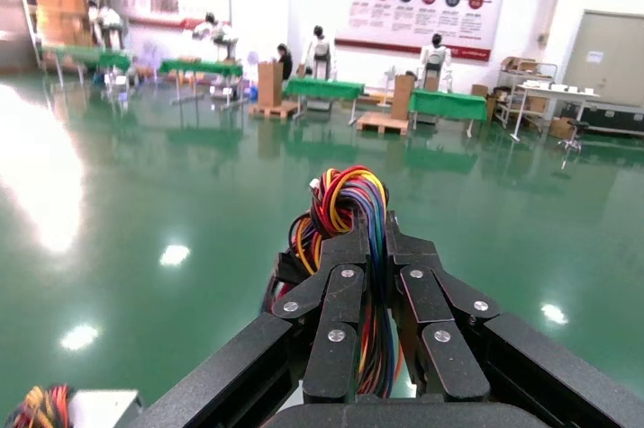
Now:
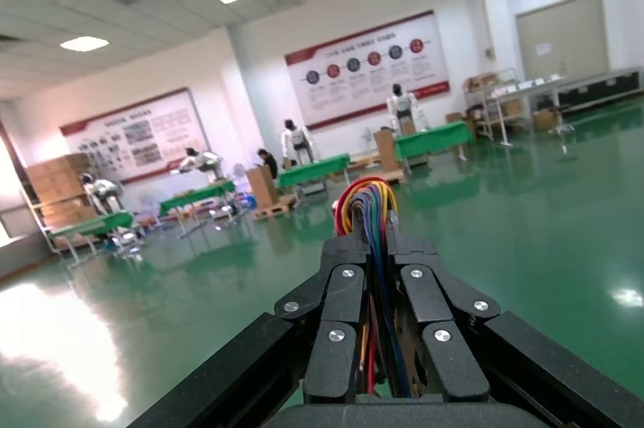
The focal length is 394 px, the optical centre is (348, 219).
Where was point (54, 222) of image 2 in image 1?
[47, 32]
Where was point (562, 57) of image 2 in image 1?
[606, 74]
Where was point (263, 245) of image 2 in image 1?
[251, 142]
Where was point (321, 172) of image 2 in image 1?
[331, 92]
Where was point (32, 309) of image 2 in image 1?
[4, 117]
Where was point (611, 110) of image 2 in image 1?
[625, 143]
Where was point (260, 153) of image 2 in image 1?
[280, 48]
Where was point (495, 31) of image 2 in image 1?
[558, 19]
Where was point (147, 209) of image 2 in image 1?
[147, 59]
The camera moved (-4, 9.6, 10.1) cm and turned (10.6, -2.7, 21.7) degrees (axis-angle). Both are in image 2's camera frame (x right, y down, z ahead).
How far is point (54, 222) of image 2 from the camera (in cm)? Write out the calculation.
In image 1: (47, 32)
Lens distortion: small
Without the rotation = (47, 32) rotated by (-10.6, 2.7, -21.7) degrees = (56, 227)
Disparity in y = 227 - 222 = 5 px, too small to triangulate
Estimated depth: about 757.5 cm
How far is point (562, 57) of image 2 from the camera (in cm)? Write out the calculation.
In image 1: (606, 74)
Lens distortion: small
Without the rotation = (606, 74) rotated by (-10.6, 2.7, -21.7) degrees = (557, 65)
Disparity in y = 65 - 57 = 8 px, too small to triangulate
Estimated depth: about 789.6 cm
